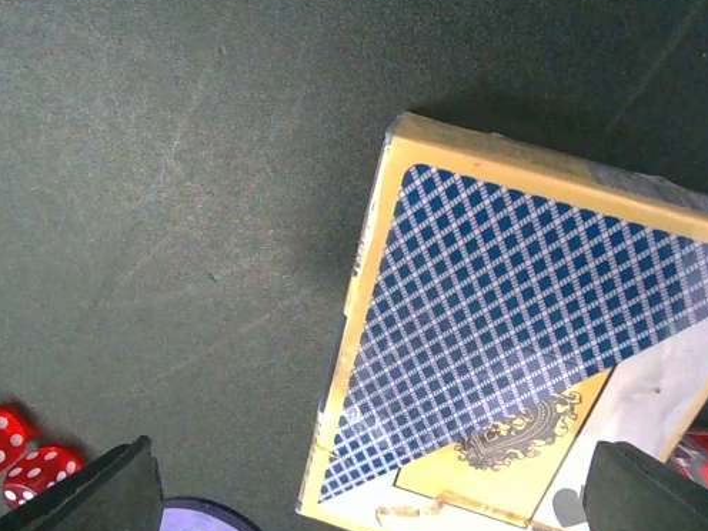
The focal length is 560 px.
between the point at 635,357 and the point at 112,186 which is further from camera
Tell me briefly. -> The point at 112,186 is the farther one.
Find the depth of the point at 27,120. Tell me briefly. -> Roughly 12.5 cm.
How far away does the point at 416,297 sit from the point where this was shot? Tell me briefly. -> About 9.7 cm.
